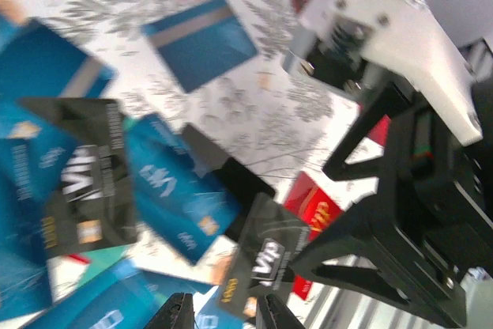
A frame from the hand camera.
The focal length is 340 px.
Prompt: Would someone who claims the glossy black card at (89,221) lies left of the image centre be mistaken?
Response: No.

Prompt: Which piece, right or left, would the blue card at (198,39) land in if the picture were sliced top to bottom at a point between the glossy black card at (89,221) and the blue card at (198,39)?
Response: Right.

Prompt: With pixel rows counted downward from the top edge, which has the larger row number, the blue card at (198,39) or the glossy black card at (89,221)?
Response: The glossy black card.

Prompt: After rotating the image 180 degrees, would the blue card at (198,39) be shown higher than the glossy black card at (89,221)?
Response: No.

